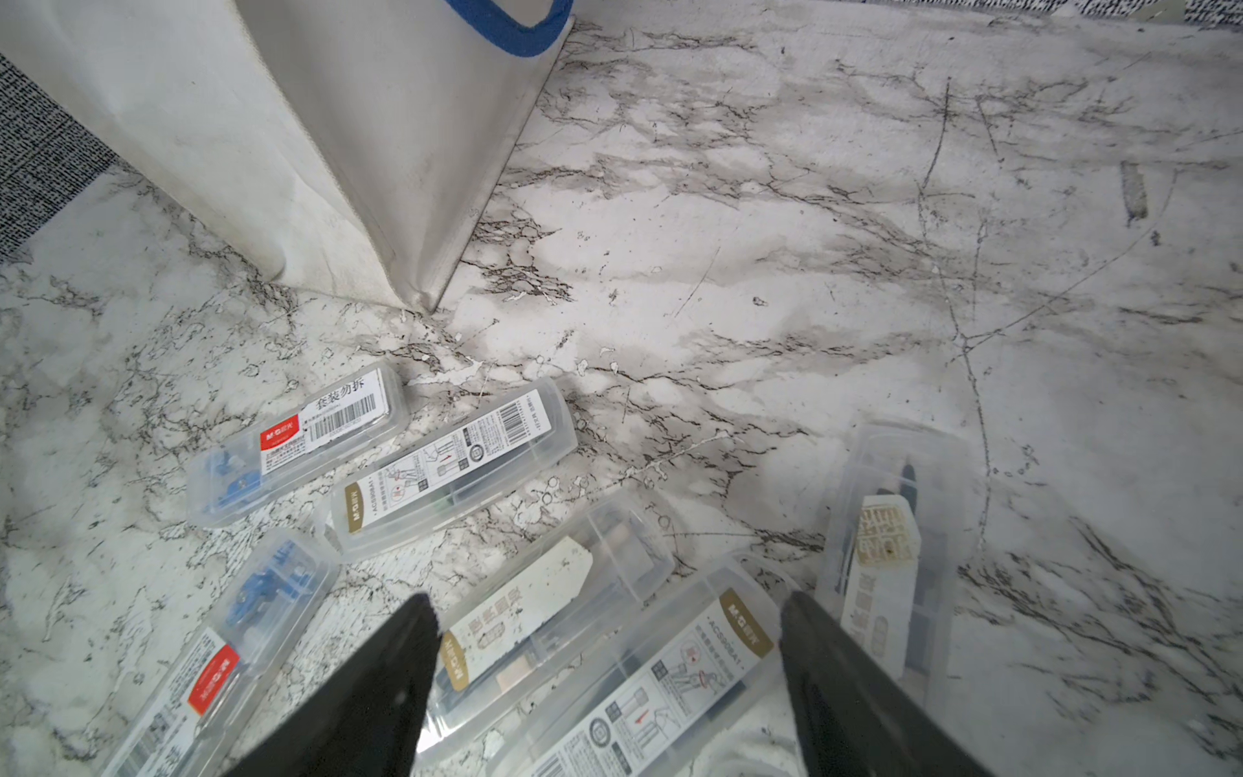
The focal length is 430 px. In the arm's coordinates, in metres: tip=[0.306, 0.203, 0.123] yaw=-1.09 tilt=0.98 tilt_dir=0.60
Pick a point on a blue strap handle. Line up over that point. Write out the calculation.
Blue strap handle: pixel (515, 39)
Spot straight below the gripper: (648, 632)
Offset right in the image ≈ -0.060 m
Offset up in the image ≈ 0.281 m
Image right, in the arm's axes = (cos(yaw), sin(yaw)) = (cos(-1.09), sin(-1.09)) = (0.462, -0.887)
Image up, in the arm's axes = (-sin(yaw), cos(yaw)) = (0.887, 0.462)
Move = offset right × image right + offset up × image up = -0.060 × (0.462, -0.887) + 0.281 × (0.887, 0.462) = (0.222, 0.183) m
Target = tip + move = (0.306, 0.203) + (0.222, 0.183) = (0.528, 0.386) m
Length of the move = √(0.222² + 0.183²) = 0.288 m
Lined up before the move (within 0.02 m)? 0.288 ≥ 0.02, so no
